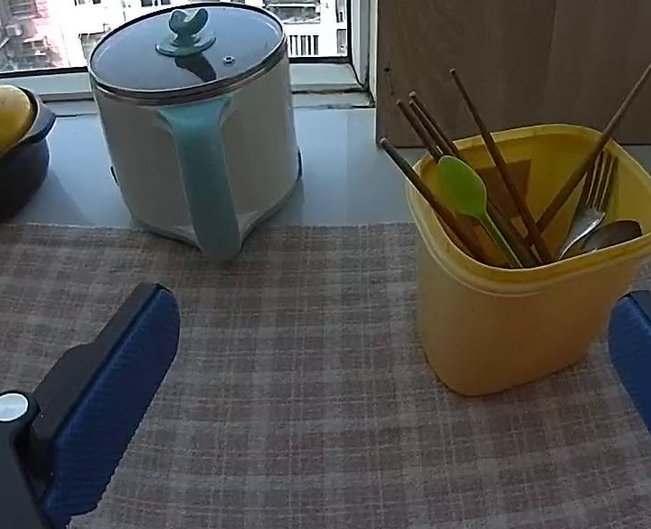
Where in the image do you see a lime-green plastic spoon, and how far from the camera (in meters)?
(464, 192), 0.311 meters

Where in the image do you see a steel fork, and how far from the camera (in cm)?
(595,192), 33.6 cm

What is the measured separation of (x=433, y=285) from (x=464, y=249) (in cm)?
2.8

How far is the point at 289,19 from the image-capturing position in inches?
23.85

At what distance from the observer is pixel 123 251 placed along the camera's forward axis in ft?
1.531

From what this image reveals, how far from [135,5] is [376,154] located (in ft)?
1.134

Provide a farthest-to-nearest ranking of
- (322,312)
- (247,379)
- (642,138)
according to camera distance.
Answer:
(642,138) → (322,312) → (247,379)

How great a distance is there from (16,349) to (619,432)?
0.443 meters

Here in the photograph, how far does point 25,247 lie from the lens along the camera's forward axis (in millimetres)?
468

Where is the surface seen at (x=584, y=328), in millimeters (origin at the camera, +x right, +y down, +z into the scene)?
(159, 46, 322)

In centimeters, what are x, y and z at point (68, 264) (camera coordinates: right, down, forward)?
(-22.6, 1.0, 45.6)

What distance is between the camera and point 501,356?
31.9cm

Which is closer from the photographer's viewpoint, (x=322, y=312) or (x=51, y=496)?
(x=51, y=496)

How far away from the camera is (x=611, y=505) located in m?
0.296

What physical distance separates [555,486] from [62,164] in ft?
1.796

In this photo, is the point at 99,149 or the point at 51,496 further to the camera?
the point at 99,149

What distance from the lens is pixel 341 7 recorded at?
0.596 metres

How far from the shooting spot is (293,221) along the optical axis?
491mm

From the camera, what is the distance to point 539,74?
501 mm
